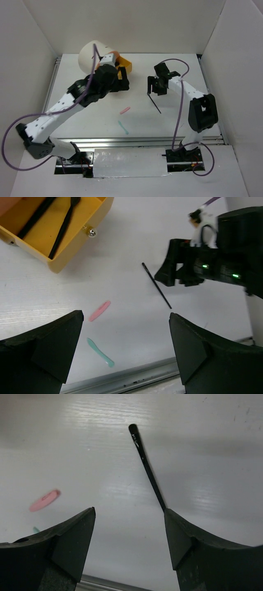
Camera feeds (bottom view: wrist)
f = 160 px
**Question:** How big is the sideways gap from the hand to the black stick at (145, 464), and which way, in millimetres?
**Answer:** right by 20 mm

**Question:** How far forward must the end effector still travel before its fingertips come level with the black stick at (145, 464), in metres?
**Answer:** around 0.085 m

